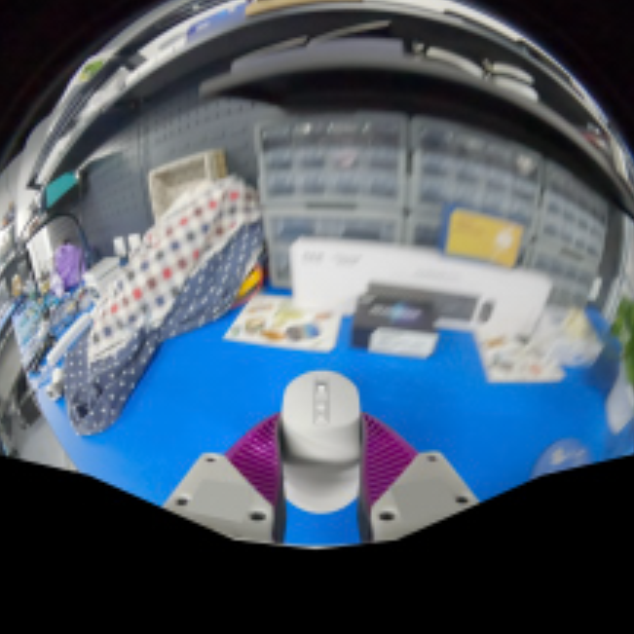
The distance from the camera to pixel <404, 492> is 0.071 m.
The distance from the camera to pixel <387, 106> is 0.408 m.
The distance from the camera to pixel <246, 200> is 0.526 m.
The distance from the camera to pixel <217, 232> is 0.514 m.
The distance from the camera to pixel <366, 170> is 0.396 m.
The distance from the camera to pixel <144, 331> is 0.419 m.
